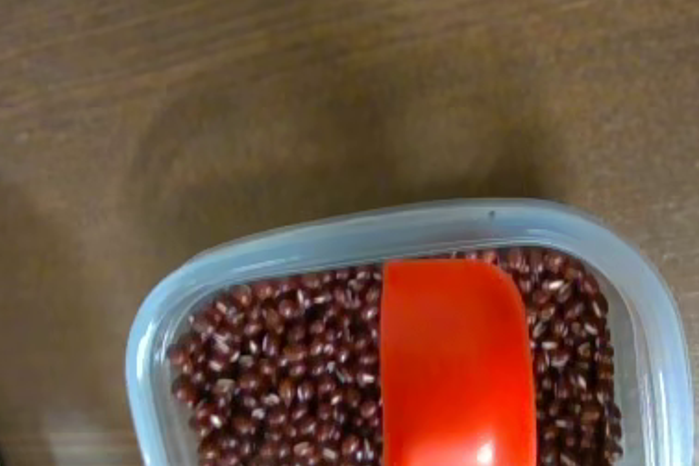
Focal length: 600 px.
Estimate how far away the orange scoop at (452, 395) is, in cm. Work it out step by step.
Actual size ≈ 2.7 cm
Edges: (383, 397), (533, 393)
Size in pixels = √((533 - 383)² + (397 - 393)²) = 150 px
Depth = focal length × actual size / size in pixels = 600 × 2.7 / 150 = 10.8 cm
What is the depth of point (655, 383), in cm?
15.3
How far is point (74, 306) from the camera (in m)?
0.272
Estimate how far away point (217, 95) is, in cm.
23.6
